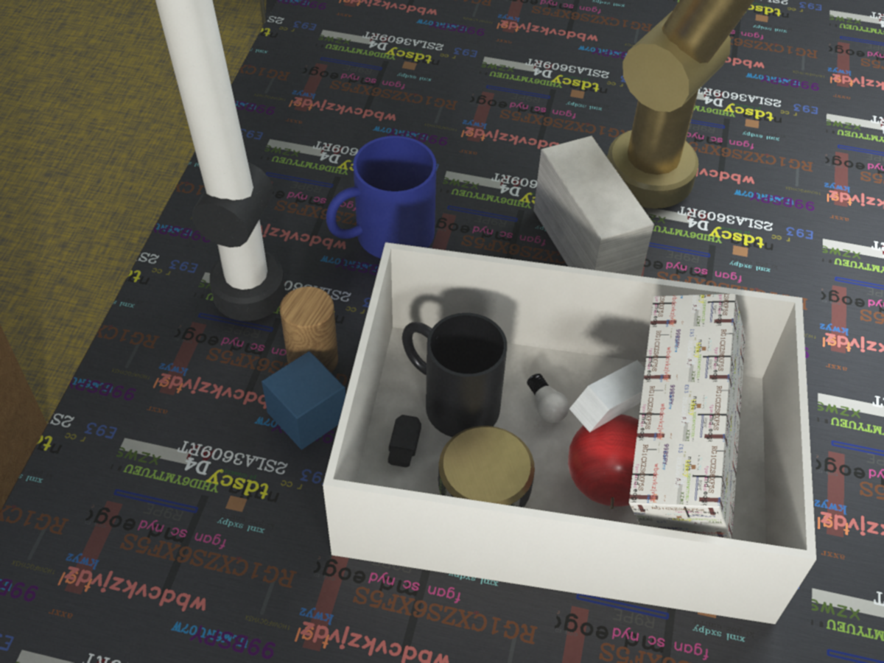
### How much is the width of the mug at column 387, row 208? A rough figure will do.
Approximately 10 centimeters.

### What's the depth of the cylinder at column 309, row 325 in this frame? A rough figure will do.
Approximately 101 centimeters.

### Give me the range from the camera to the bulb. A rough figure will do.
Approximately 103 centimeters.

